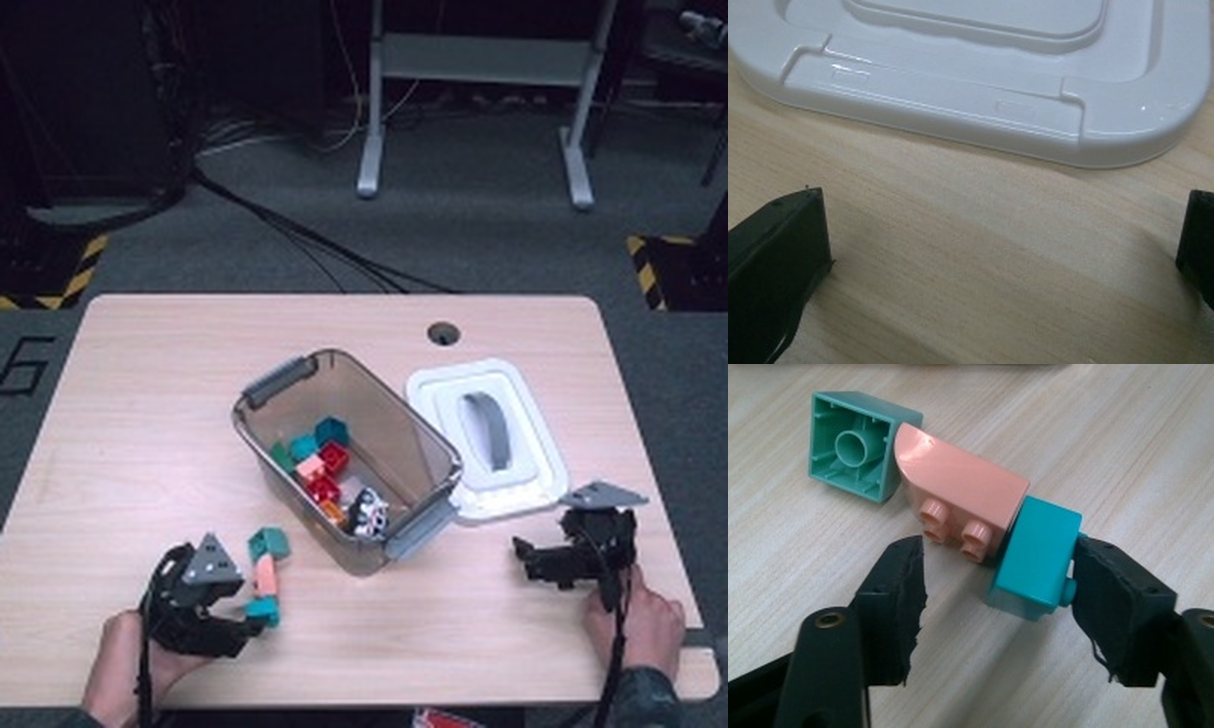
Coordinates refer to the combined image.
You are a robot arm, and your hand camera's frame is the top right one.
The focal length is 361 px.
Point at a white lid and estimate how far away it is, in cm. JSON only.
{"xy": [977, 103], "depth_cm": 10.9}
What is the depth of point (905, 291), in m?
0.094
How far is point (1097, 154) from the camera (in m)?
0.104
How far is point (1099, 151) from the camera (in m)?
0.103
